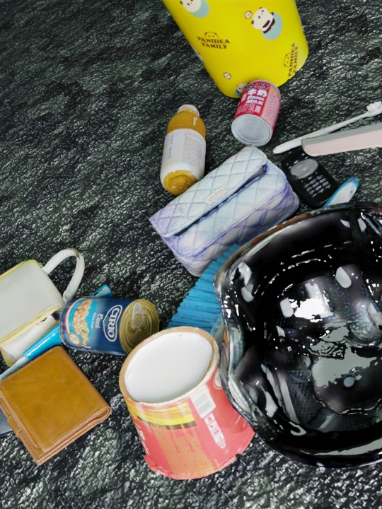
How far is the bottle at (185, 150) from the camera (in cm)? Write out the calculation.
Edge pixels: (191, 104), (178, 195)
Actual size ≈ 15.0 cm
Size in pixels = √((191 − 178)² + (195 − 104)²) = 92 px
Focal length ≈ 650 px
Depth = focal length × actual size / size in pixels = 650 × 15.0 / 92 = 106.0 cm
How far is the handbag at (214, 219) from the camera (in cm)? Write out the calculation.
Edge pixels: (171, 251), (282, 171)
Actual size ≈ 19.4 cm
Size in pixels = √((282 − 171)² + (251 − 171)²) = 137 px
Depth = focal length × actual size / size in pixels = 650 × 19.4 / 137 = 92.0 cm
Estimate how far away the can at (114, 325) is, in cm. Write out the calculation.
Edge pixels: (58, 323), (159, 328)
Actual size ≈ 13.4 cm
Size in pixels = √((159 − 58)² + (328 − 323)²) = 101 px
Depth = focal length × actual size / size in pixels = 650 × 13.4 / 101 = 86.2 cm
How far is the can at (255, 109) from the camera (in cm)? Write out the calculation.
Edge pixels: (265, 80), (247, 144)
Actual size ≈ 10.8 cm
Size in pixels = √((265 − 247)² + (144 − 80)²) = 66 px
Depth = focal length × actual size / size in pixels = 650 × 10.8 / 66 = 106.4 cm
